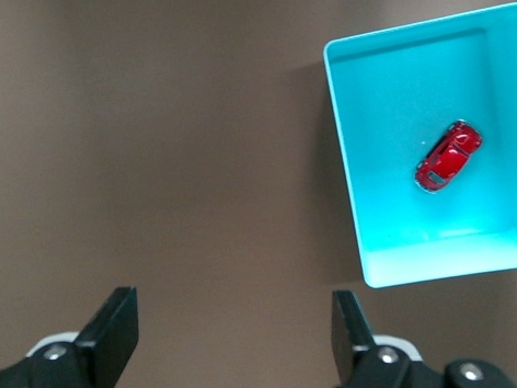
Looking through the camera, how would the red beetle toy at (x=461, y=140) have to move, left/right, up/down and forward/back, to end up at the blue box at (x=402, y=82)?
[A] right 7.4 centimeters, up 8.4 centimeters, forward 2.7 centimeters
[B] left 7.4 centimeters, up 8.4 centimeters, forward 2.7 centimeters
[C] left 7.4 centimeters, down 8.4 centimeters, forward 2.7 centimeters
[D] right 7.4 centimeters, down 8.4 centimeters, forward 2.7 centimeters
[B] left 7.4 centimeters, up 8.4 centimeters, forward 2.7 centimeters
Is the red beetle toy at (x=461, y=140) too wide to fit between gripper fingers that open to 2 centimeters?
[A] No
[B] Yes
[B] Yes
